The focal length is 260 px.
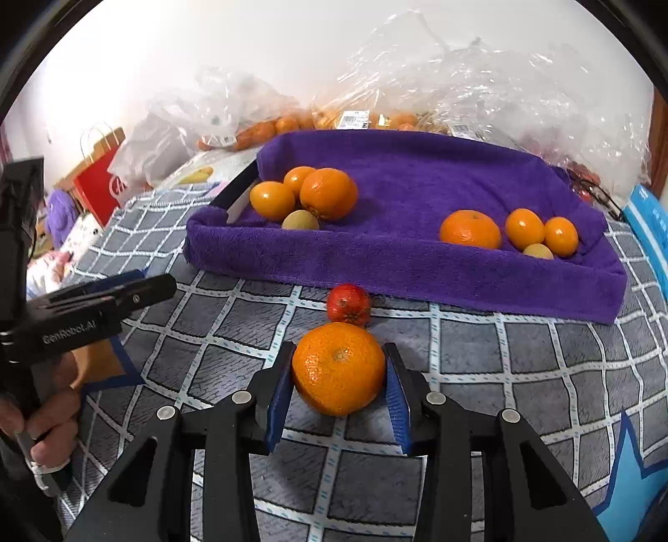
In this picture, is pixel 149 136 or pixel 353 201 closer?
pixel 353 201

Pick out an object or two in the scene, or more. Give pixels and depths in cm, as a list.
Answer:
- large mandarin [339,368]: 9.5 cm
- purple towel-lined tray [417,276]: 13.5 cm
- small red fruit [348,305]: 12.9 cm
- checked cloth [234,325]: 14.5 cm

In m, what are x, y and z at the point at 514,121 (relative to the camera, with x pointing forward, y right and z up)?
(0.221, 0.225, 0.209)

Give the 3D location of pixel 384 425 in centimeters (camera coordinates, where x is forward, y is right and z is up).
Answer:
(10.4, 2.1, -6.4)

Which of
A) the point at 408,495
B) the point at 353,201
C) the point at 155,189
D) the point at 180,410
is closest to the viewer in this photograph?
the point at 408,495

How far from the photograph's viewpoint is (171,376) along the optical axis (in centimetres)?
12.2

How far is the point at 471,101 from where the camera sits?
0.798ft

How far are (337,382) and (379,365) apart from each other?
0.063 feet

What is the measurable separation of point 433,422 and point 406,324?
0.241 feet

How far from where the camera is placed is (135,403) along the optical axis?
0.353ft

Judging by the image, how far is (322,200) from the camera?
0.575ft

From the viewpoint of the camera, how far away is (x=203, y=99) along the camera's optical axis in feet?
0.827

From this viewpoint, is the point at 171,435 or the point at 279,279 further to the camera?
the point at 279,279

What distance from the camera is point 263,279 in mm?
166

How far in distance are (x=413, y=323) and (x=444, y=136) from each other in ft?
0.772

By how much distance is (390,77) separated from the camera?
0.944 feet

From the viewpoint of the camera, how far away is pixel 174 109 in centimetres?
22.8

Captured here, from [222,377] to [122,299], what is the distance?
0.077 metres
